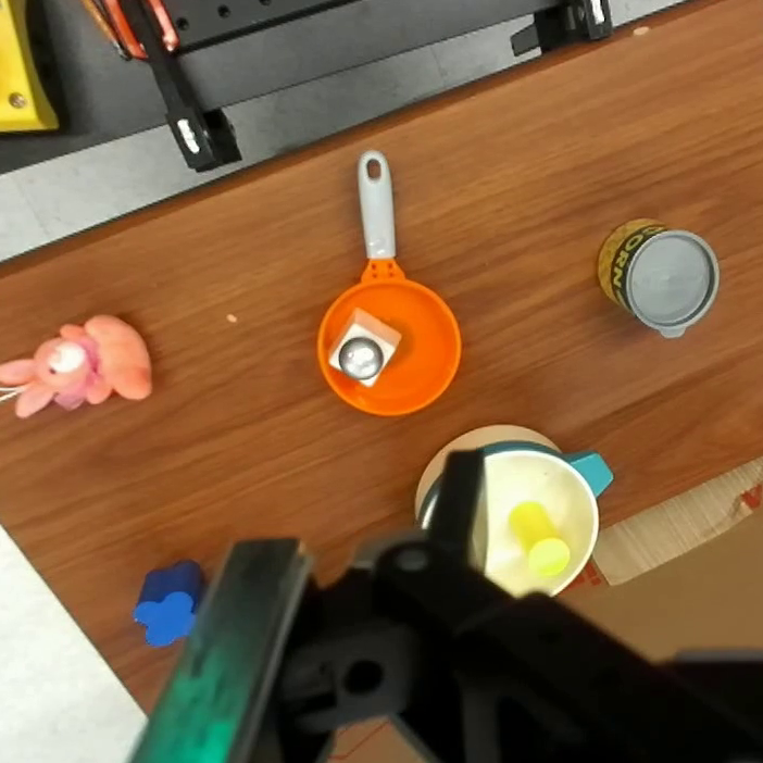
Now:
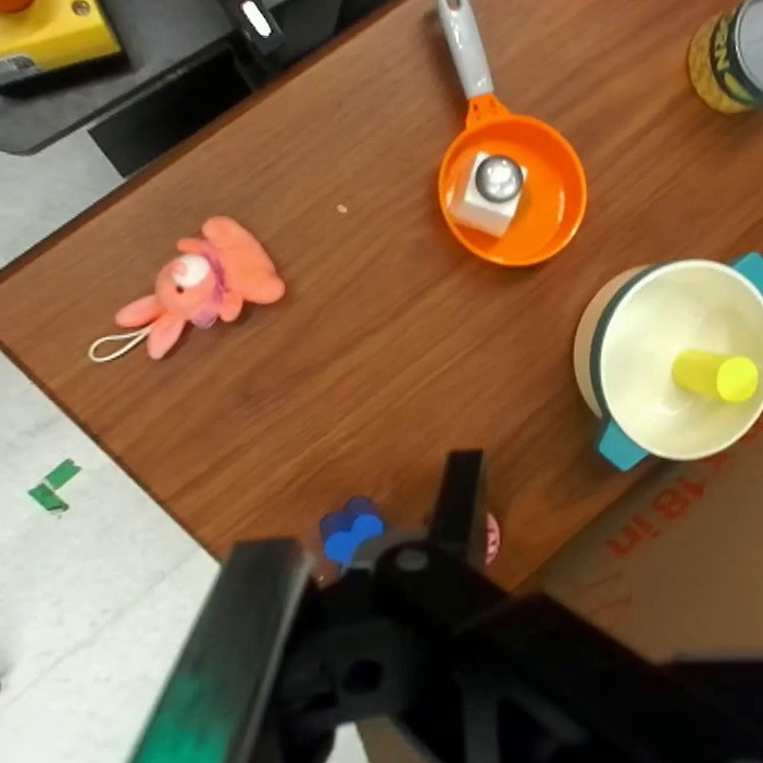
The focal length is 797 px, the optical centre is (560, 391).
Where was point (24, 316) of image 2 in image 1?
out of view
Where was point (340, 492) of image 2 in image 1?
[174, 552]
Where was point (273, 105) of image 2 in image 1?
[185, 219]
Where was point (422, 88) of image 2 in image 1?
[333, 231]
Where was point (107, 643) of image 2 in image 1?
hidden
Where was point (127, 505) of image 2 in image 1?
hidden
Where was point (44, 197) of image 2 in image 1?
hidden
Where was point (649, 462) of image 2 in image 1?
hidden
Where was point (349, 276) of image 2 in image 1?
[224, 376]
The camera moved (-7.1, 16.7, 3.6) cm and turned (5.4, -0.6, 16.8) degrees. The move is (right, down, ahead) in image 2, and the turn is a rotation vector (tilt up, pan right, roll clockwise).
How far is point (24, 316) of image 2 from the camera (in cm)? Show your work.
Match in image 1: out of view, so can't triangulate
Estimated depth ≈ 41.9 cm
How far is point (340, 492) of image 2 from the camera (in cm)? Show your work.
Match in image 1: (174, 552)
Lens distortion: small
Without the rotation = (174, 552) rotated by (-5.4, 0.6, -16.8) degrees = (248, 737)
Parallax in y = 737 − 492 = 245 px
Pixels from centre = 737 − 391 = 346 px
Depth = (focal length × move down − pixels from centre × move ahead) ÷ parallax = (797 × 16.7 − 346 × 3.6) ÷ 245 = (13309.9 − 1245.6) ÷ 245 = 12064.3 ÷ 245 = 49.2 cm
